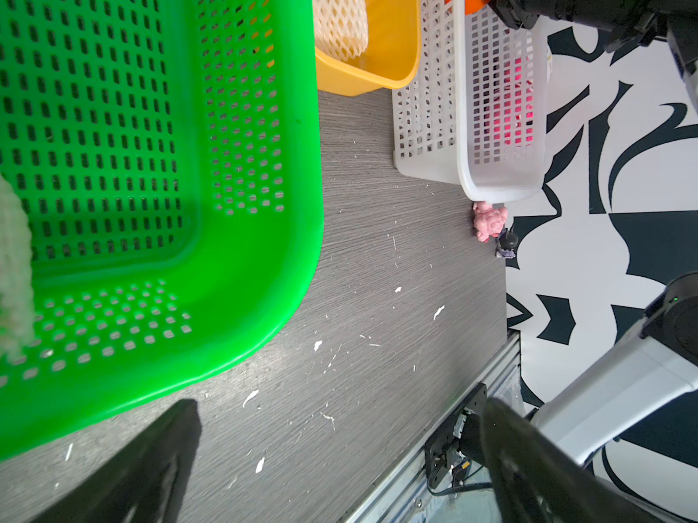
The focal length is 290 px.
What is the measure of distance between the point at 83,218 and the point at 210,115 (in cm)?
9.4

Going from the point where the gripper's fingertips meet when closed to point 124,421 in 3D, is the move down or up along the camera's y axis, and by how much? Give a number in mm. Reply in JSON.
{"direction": "down", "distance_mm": 48}

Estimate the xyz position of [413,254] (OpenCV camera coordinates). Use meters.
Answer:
(0.086, -0.009, 0.399)

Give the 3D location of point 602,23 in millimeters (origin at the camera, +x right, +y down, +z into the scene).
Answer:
(248, -220, 294)

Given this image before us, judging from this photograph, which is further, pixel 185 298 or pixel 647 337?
pixel 647 337

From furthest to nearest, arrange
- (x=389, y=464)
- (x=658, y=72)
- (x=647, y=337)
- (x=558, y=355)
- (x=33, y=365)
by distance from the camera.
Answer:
(x=558, y=355)
(x=658, y=72)
(x=389, y=464)
(x=647, y=337)
(x=33, y=365)

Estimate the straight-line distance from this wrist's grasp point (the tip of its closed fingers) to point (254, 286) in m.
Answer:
0.079

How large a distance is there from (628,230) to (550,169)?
168 mm

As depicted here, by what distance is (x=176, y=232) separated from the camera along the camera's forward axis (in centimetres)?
19.1

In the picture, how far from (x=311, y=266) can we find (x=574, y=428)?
1.383ft

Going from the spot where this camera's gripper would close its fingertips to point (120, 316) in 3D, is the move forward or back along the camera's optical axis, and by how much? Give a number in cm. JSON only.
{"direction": "forward", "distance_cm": 3.7}

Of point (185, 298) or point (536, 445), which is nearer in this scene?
point (536, 445)

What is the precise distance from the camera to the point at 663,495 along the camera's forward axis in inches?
24.31

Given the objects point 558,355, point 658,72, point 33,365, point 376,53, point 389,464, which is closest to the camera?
point 33,365

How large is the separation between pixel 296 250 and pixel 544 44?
0.487 m

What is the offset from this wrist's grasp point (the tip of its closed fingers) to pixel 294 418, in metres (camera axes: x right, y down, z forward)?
(-0.047, 0.091, 0.180)

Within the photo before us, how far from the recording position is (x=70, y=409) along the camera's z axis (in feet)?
0.300

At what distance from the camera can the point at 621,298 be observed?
587 mm

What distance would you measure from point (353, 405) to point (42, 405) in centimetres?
28.6

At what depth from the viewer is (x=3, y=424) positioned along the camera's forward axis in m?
0.082

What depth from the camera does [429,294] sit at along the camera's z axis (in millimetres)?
437

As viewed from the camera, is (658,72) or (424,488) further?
(658,72)

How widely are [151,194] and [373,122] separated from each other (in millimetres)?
239

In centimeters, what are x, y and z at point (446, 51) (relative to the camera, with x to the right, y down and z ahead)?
(8.5, -17.3, 25.6)

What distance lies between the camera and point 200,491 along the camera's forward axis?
0.218 m

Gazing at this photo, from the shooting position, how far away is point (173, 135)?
0.605 feet

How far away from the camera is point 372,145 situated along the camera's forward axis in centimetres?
32.9
